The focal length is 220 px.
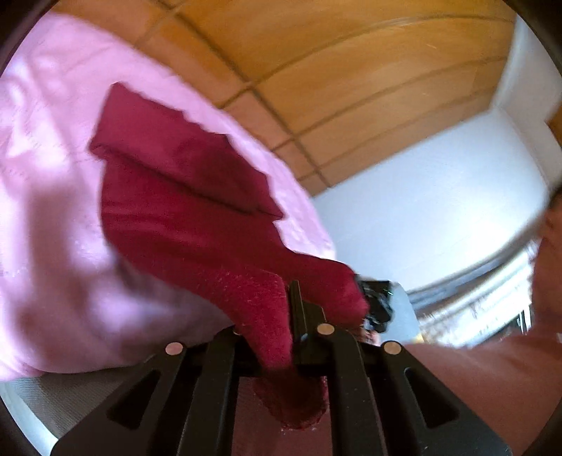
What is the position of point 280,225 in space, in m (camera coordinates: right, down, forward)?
(0.002, -0.029, 0.593)

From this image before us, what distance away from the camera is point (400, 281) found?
131.7 centimetres

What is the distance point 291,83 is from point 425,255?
1347 mm

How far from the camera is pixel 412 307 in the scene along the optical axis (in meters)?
1.137

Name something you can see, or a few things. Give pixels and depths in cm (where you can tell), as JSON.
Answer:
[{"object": "dark red knit garment", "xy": [183, 218]}, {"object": "white wall", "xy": [439, 210], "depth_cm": 123.1}, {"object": "pink quilted bedspread", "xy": [53, 196]}]

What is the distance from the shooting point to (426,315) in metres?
1.162

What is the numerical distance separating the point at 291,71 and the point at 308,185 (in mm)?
913

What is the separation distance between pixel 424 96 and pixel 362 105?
17.19 inches

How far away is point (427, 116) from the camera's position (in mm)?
978

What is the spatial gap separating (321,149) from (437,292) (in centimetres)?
123.5

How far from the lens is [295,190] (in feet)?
3.407

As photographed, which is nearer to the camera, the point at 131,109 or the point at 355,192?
the point at 131,109

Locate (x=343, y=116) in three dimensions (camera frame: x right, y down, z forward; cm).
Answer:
(30.6, -56.6, 88.4)

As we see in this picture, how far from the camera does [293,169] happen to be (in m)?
1.212

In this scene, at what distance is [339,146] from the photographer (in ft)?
3.663

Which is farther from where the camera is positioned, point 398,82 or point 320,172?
point 320,172

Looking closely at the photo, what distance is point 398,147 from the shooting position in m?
1.284

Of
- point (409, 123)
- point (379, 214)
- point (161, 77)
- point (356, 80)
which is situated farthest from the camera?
point (379, 214)
